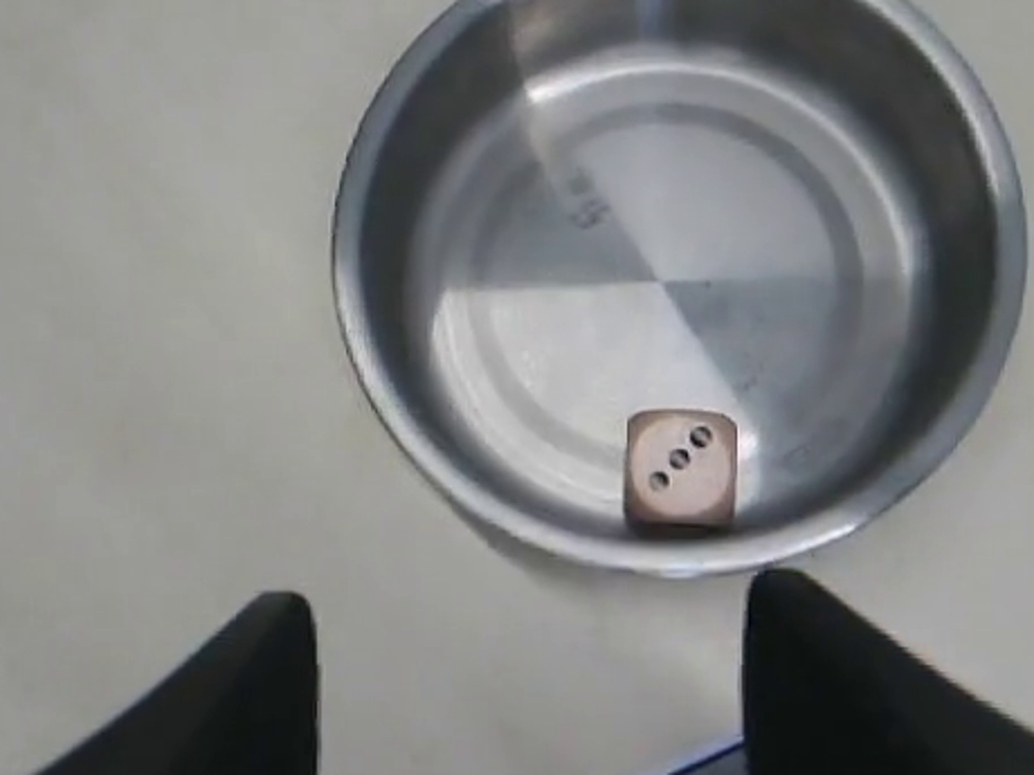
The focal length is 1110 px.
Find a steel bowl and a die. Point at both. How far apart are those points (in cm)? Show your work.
Steel bowl: pixel (679, 167), depth ~ 33.7 cm
Die: pixel (679, 461), depth ~ 28.9 cm
Gap across the image ~ 8.7 cm
Depth gap = 33.7 - 28.9 = 4.8 cm
Total distance = sqrt(gap across the image**2 + depth gap**2) = sqrt(8.7**2 + 4.8**2) = 9.9 cm
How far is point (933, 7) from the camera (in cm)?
34.3
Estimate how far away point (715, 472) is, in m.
0.285
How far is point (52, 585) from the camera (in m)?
0.332
